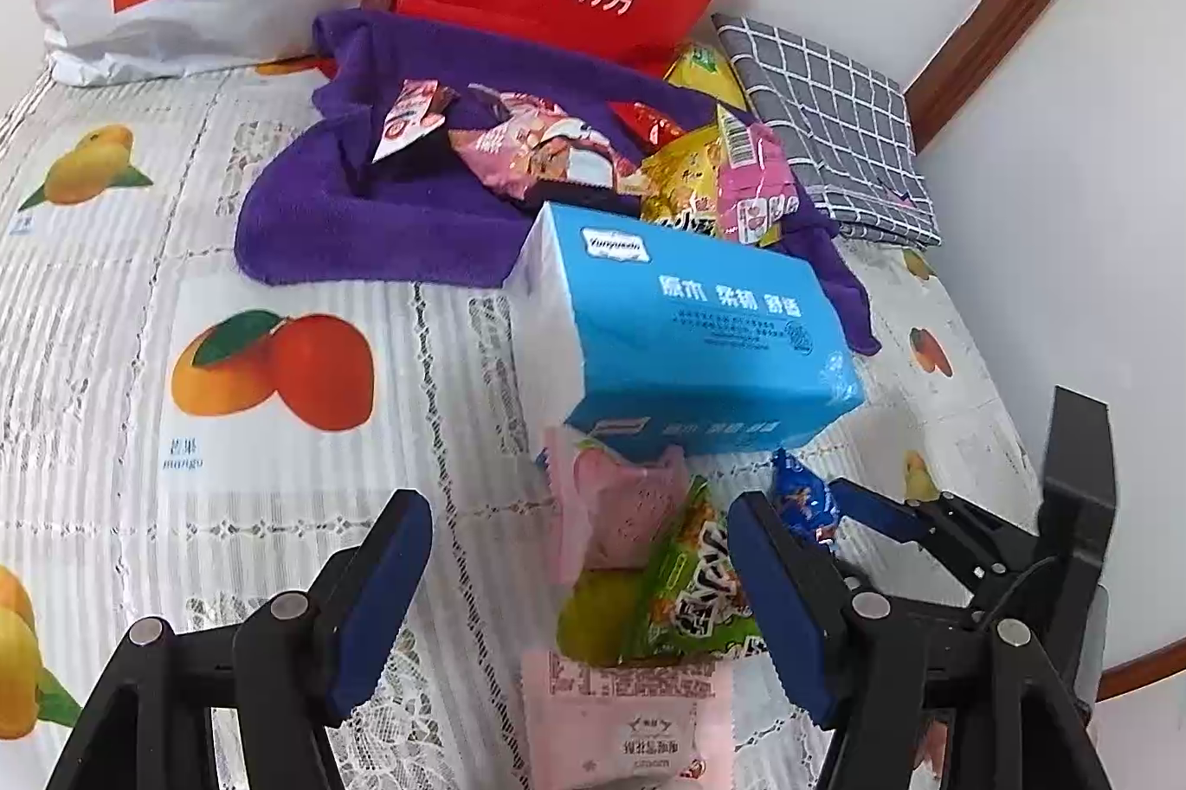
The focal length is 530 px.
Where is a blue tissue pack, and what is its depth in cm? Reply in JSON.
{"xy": [654, 337], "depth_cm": 18.5}
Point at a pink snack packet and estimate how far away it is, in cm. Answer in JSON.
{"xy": [596, 723], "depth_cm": 13.9}
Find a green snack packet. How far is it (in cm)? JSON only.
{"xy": [692, 610], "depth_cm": 16.7}
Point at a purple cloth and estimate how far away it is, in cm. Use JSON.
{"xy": [326, 212], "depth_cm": 18.7}
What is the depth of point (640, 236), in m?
0.211
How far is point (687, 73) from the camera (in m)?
0.412
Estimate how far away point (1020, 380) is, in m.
0.533
